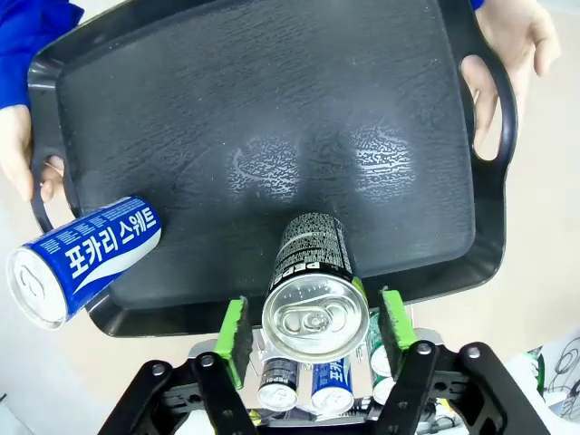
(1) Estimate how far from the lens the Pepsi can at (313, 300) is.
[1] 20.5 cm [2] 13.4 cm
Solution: [2]
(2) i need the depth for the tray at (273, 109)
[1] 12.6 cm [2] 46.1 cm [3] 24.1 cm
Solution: [3]
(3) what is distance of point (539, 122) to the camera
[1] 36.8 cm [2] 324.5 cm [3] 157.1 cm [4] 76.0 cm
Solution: [1]
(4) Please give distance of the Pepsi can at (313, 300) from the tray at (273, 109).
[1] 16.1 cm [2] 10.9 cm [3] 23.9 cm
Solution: [1]
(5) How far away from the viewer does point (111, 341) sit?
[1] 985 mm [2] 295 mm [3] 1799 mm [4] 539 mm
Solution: [4]
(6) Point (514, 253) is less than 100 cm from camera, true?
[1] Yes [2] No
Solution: [1]
